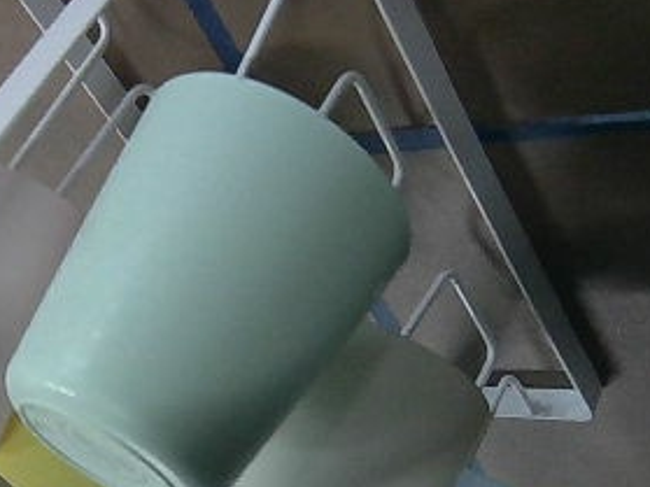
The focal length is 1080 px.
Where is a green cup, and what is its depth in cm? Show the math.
Location: (243, 236)
Opposite edges: (73, 461), (323, 116)
Apparent span = √((323 - 73)² + (461 - 116)²) = 426 px
Actual span ≈ 9.8 cm
Distance = focal length × actual span / apparent span = 1080 × 9.8 / 426 = 24.8 cm
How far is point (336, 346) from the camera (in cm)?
25.6
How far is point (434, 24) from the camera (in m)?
0.312
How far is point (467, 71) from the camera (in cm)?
32.0
